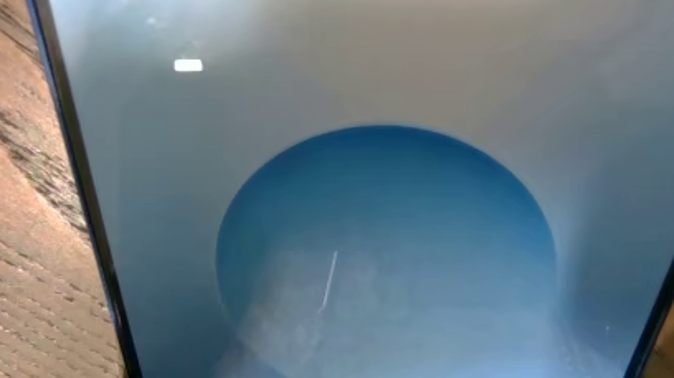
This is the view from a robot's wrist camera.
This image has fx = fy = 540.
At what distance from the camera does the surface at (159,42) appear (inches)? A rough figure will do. 2
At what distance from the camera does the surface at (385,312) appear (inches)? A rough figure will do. 3
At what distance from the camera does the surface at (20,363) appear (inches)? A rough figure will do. 4
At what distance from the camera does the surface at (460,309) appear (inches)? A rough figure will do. 3
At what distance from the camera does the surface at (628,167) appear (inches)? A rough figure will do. 2
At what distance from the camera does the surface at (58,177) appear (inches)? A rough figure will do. 3
